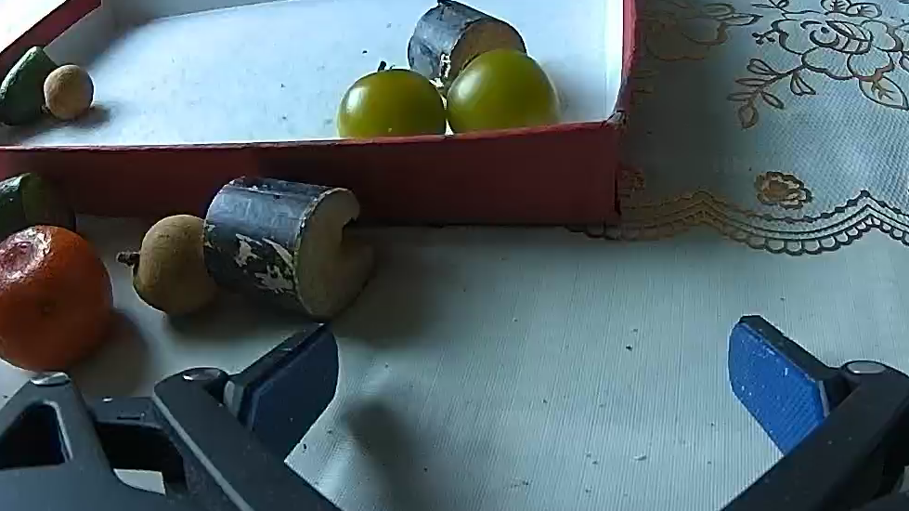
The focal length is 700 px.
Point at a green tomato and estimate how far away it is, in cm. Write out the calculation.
Pixel: (501, 87)
Edges: (448, 93), (551, 85)
Apparent size = √((551 − 448)² + (93 − 85)²) = 103 px
Real size ≈ 3.2 cm
Depth = focal length × real size / apparent size = 700 × 3.2 / 103 = 21.7 cm
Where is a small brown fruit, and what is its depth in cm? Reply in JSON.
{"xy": [68, 87], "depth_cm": 26.4}
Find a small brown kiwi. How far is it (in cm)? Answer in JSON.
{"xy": [171, 280], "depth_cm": 16.7}
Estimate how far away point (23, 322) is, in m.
0.145
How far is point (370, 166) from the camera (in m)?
0.185
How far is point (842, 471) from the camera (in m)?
0.066
